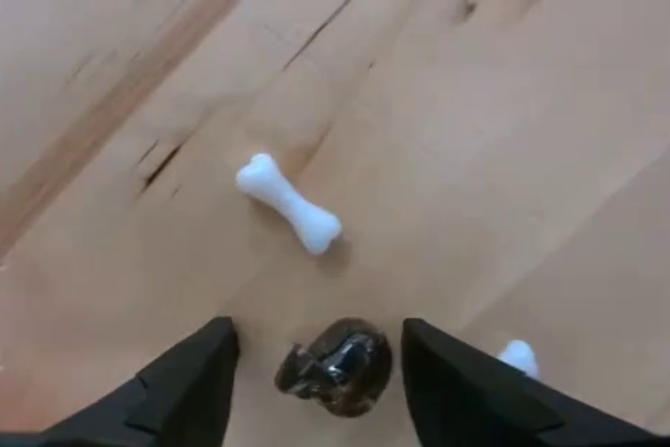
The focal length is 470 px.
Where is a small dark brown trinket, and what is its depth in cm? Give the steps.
Location: (335, 367)
Edge pixels: (295, 344), (387, 384)
Size in the image = √((387 − 295)² + (384 − 344)²) = 100 px
Actual size ≈ 2.2 cm
Distance = focal length × actual size ÷ size in the image = 470 × 2.2 ÷ 100 = 10.3 cm
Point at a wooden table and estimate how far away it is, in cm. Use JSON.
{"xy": [564, 172], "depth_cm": 10.2}
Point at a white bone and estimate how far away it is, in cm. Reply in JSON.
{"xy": [288, 202], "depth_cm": 9.9}
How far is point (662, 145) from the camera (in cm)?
10.2
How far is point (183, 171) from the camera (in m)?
0.101
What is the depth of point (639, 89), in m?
0.099
